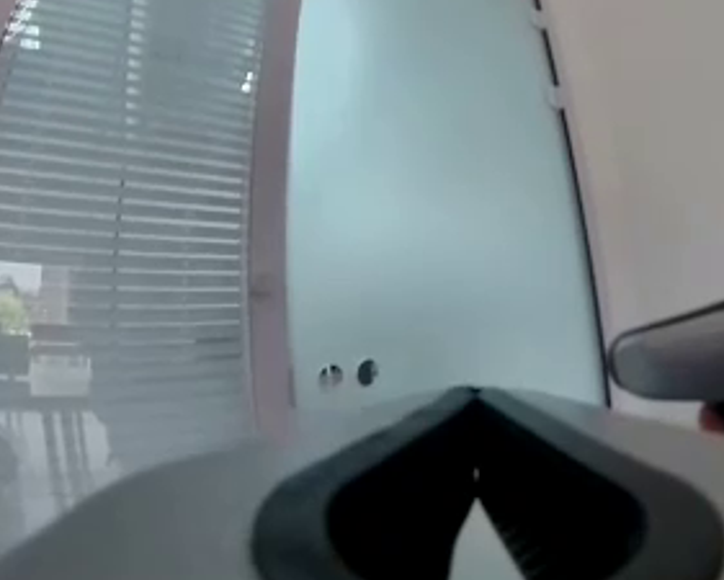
**Estimate, in the real 3D scene, the distance from the point at x=240, y=259 to the point at x=112, y=78. (in cm) A rough figure will do. Leave out the unit.**
29

**I need to know which is nearer the camera, the point at x=240, y=259 or the point at x=720, y=241.**
point at x=240, y=259

**Camera distance of the point at x=619, y=284? (in cm) A rough figure will do. Leave out the unit.**
98

**How long would a straight line from the point at x=341, y=284 to the point at x=619, y=284 be? (in cm) A rough figure will do. Leave out the unit.**
86

**how far away is the point at x=470, y=127 from the camera in this shot
(in cm) A rough figure will do. Leave out the unit.**
77

**camera to the point at x=341, y=284 distance pls
(in cm) A rough figure will do. Leave out the unit.**
60

